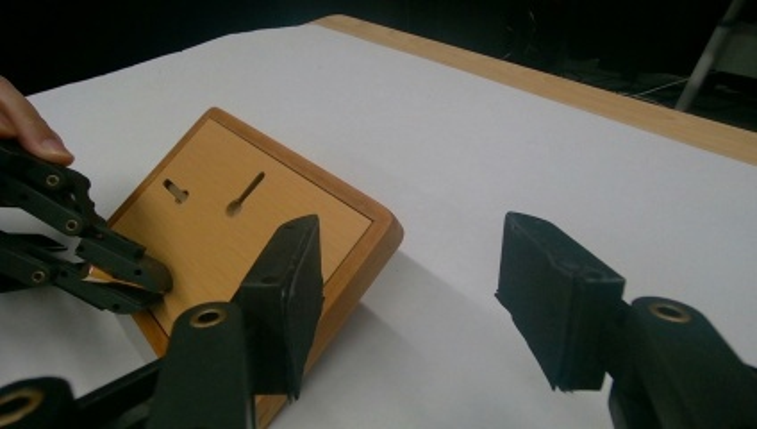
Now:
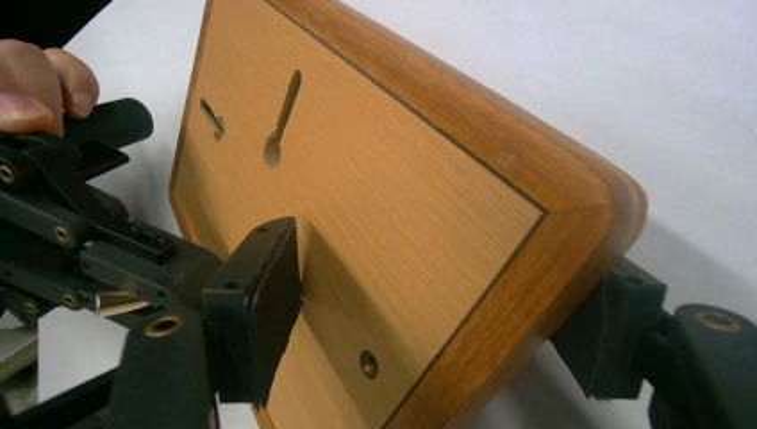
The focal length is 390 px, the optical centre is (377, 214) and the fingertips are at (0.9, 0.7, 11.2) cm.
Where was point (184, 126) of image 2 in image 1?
[137, 194]
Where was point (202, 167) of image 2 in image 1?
[153, 218]
